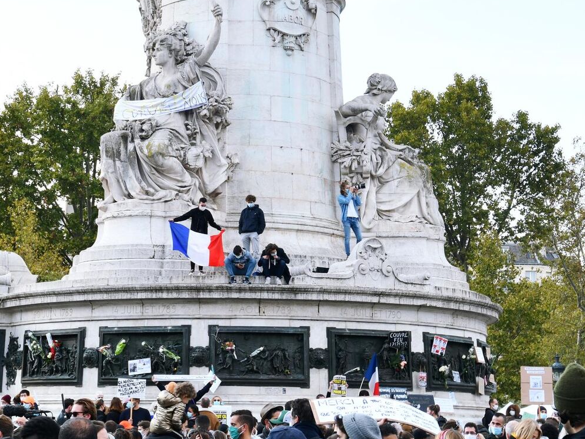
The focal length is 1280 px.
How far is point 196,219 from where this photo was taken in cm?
2669

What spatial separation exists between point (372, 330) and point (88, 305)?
19.7ft

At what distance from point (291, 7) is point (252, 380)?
975 cm

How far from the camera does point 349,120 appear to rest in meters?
30.9

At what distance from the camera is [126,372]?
25951mm

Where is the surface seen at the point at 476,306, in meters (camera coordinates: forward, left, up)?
(29.10, -4.17, -1.97)

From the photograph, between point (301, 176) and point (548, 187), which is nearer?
point (301, 176)

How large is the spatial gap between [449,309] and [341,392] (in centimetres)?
483

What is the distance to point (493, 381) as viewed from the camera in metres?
31.1

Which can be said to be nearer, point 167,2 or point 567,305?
point 167,2

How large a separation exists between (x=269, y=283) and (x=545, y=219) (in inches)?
1293

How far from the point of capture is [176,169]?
92.7 ft

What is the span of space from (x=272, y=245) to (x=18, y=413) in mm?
12533

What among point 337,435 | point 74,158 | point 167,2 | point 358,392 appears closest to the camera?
point 337,435

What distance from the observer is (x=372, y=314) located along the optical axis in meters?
27.0

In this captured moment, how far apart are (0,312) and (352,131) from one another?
9.51 m

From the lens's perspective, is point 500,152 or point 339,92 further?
point 500,152

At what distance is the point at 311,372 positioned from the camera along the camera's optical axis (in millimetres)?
26002

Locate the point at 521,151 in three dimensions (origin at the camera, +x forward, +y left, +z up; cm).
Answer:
(5735, -1021, 305)

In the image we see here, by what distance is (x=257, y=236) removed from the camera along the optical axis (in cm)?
2710

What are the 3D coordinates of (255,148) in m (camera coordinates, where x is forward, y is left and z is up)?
(29.81, 0.86, 1.65)

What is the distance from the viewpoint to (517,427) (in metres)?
11.8

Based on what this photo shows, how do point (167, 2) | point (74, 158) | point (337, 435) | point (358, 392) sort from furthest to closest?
point (74, 158) → point (167, 2) → point (358, 392) → point (337, 435)
